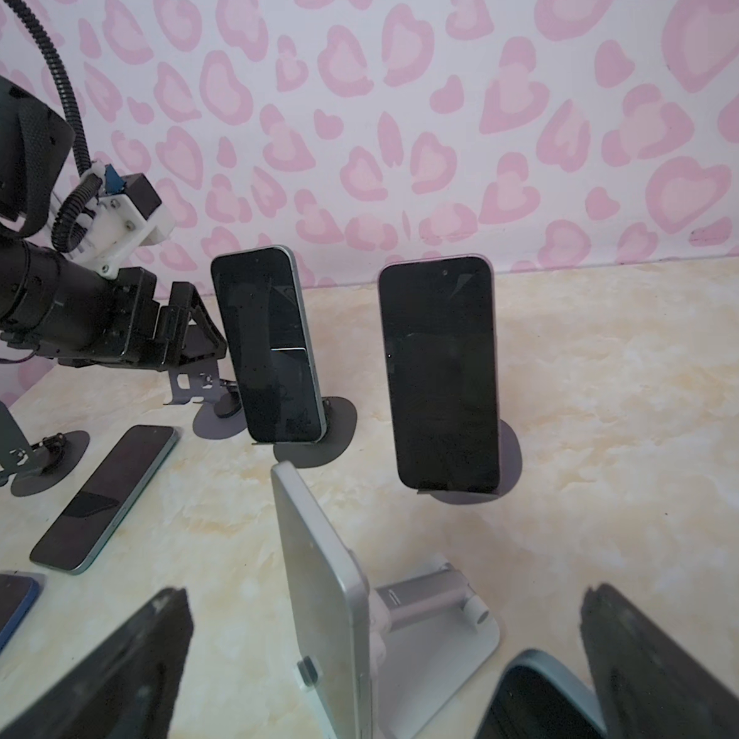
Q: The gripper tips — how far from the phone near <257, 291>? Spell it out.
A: twenty-six centimetres
